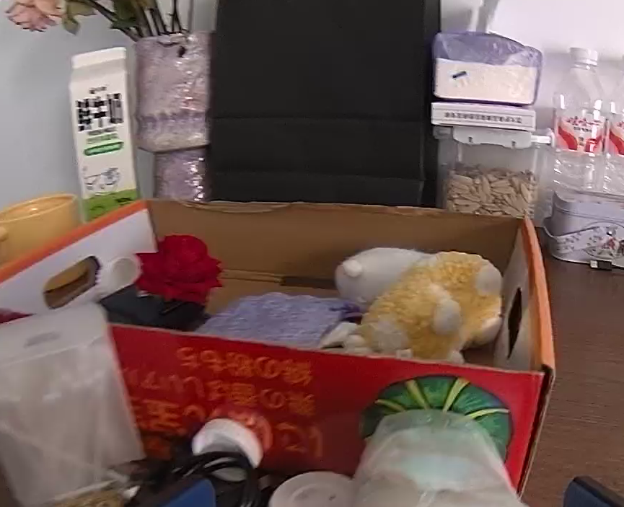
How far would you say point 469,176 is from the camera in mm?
526

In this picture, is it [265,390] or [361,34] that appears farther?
[361,34]

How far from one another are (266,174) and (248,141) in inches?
1.78

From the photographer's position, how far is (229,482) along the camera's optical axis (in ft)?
0.672

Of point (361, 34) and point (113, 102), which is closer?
point (361, 34)

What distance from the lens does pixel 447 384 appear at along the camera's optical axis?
181 millimetres

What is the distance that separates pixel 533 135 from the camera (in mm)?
479

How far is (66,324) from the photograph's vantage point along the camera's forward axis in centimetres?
20.3

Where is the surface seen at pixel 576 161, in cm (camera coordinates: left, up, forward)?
(-28.6, 11.3, 54.0)

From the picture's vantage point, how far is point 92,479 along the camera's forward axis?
0.199 metres

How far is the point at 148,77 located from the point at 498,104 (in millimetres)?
406

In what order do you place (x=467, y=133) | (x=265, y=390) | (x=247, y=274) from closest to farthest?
(x=265, y=390), (x=247, y=274), (x=467, y=133)

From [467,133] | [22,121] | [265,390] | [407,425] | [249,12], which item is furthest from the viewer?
[22,121]

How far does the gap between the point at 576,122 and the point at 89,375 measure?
53.7cm

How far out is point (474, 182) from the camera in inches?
20.63

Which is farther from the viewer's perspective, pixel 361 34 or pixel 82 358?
pixel 361 34

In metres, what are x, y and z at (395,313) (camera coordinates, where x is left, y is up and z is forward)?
(-0.044, -0.031, 0.279)

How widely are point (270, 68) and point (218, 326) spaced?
353mm

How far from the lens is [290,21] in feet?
1.844

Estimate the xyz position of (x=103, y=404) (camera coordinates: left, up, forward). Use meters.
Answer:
(0.085, -0.056, 0.198)

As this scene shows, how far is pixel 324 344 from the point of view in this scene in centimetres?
28.7

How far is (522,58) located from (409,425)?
41.2 centimetres

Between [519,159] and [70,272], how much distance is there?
41.9 centimetres
